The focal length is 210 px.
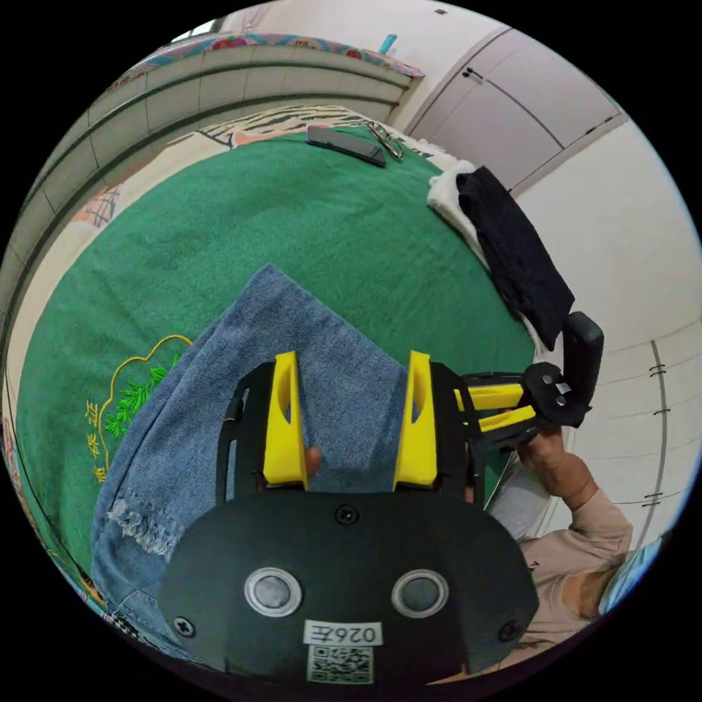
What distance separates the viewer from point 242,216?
0.215 meters

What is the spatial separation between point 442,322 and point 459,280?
0.369ft

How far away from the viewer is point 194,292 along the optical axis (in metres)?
0.183

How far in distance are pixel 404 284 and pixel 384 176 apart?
0.282 meters

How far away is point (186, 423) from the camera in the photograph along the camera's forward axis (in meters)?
0.149

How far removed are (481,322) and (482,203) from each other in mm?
300

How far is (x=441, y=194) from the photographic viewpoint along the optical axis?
328 mm

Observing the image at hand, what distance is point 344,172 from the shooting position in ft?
0.973

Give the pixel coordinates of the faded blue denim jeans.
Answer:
(219,409)

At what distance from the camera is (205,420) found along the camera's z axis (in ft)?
0.511

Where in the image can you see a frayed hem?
[142,523]

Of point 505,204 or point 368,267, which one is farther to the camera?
point 505,204

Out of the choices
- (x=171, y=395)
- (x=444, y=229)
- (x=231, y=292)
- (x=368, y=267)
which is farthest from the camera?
(x=444, y=229)

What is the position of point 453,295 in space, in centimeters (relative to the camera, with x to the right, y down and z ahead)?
(16.7, -10.6, 31.3)

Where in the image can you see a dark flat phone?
[345,144]

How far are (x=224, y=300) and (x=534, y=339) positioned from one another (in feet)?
2.020

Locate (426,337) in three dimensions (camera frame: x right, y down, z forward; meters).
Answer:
(0.101, -0.028, 0.272)

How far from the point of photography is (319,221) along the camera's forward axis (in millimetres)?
254

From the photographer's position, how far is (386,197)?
0.314 meters

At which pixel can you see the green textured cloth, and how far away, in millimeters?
[307, 219], 248 millimeters

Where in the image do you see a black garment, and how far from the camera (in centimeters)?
[515,252], 35.7 centimeters

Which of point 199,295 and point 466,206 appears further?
point 466,206
